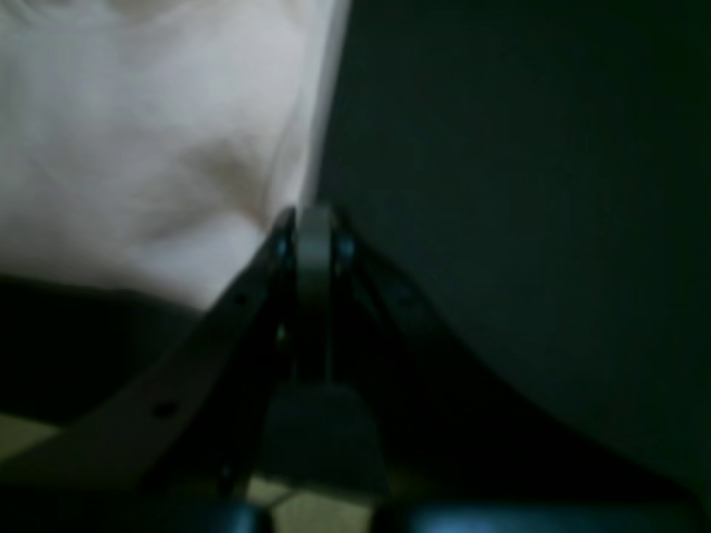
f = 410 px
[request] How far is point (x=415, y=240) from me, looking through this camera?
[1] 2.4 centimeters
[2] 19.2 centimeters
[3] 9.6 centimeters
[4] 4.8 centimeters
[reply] [2]
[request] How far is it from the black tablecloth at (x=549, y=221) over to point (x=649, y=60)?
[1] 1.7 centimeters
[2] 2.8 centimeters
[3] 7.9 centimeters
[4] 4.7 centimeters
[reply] [3]
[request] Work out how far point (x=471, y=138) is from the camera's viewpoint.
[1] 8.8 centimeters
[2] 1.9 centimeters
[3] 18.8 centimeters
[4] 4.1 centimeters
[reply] [3]
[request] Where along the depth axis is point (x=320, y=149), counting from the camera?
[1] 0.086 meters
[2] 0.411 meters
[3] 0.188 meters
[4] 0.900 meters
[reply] [3]
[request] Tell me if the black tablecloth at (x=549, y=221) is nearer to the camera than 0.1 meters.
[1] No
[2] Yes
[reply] [1]
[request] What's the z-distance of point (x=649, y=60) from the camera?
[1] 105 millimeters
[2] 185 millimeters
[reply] [2]
